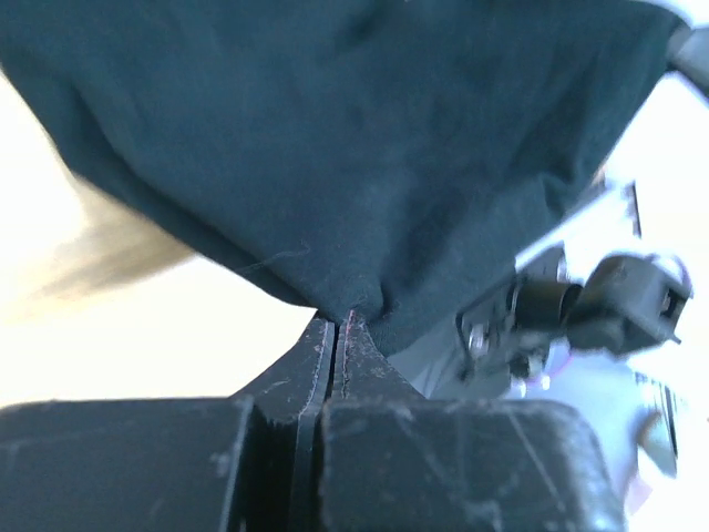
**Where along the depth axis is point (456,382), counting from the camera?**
428 mm

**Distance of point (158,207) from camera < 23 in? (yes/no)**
yes

